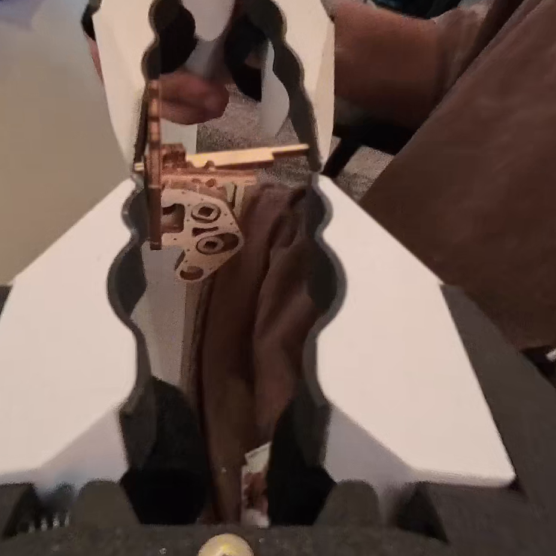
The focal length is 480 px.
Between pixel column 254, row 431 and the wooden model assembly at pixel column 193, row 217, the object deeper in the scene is pixel column 254, row 431.
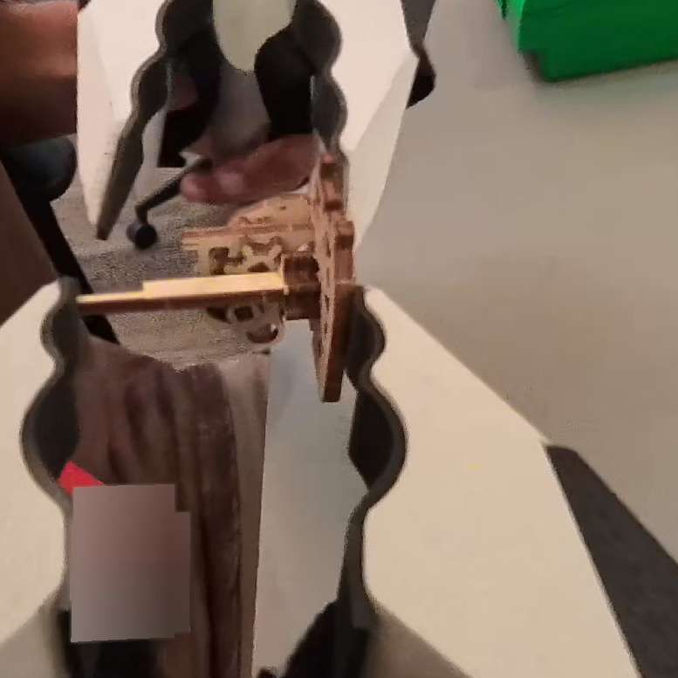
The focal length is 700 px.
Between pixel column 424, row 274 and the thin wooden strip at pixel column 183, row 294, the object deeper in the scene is pixel column 424, row 274.
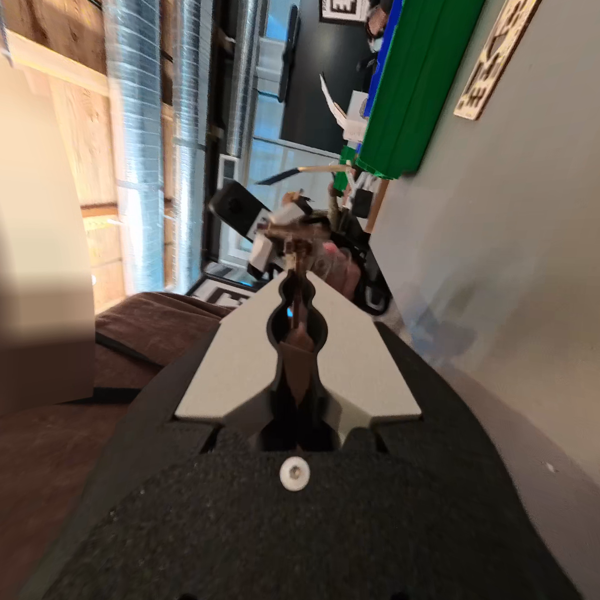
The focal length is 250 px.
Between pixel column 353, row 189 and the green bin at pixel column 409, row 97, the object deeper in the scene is pixel column 353, row 189.
